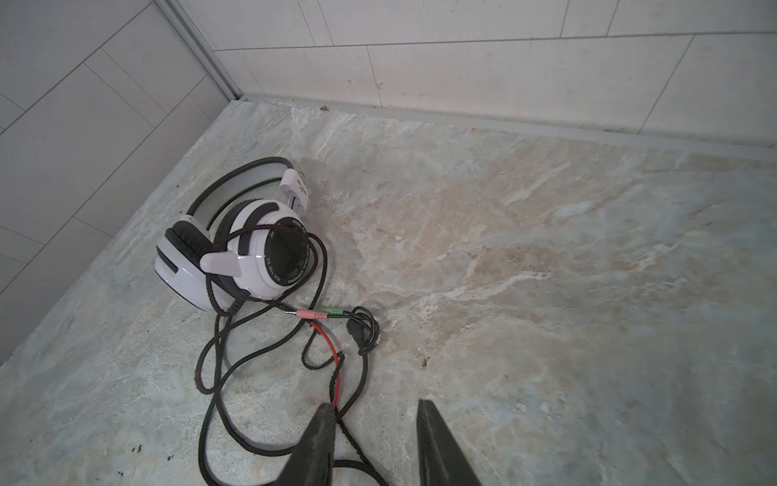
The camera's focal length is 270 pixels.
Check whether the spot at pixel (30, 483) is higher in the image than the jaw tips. no
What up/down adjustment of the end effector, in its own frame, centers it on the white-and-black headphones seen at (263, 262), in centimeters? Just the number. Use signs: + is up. -2.8
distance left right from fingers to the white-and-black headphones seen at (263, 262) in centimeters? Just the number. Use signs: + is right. -10.1
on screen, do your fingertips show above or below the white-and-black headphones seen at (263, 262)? below
